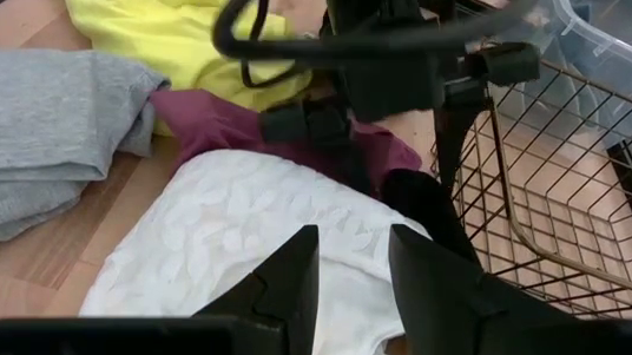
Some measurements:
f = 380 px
<question>How far off is the point at (445, 143) from whoever took this picture?</question>
<answer>I'd estimate 264 mm.</answer>
<question>What is the true 3D distance from the point at (627, 63) to the point at (26, 65)?</question>
<answer>Close to 514 mm.</answer>
<question>Which of the point at (26, 65) and the point at (627, 63) is at the greater distance from the camera?</question>
<answer>The point at (627, 63) is the more distant one.</answer>
<question>Judging from the image, how far is the point at (10, 241) from the point at (445, 143)?</question>
<answer>Looks like 290 mm.</answer>
<question>How far is the point at (46, 99) from me, looking through this camera?</question>
<answer>Looks like 244 mm.</answer>
<question>I'm trying to figure out if the point at (10, 241) or the point at (474, 181) is closer to the camera. Which?</question>
<answer>That's the point at (10, 241).</answer>
<question>How far from the camera would you say the point at (493, 54) is?</question>
<answer>It's about 237 mm away.</answer>
<question>What is the distance between the point at (474, 181) and the point at (46, 99), measured point to point?</question>
<answer>I get 383 mm.</answer>
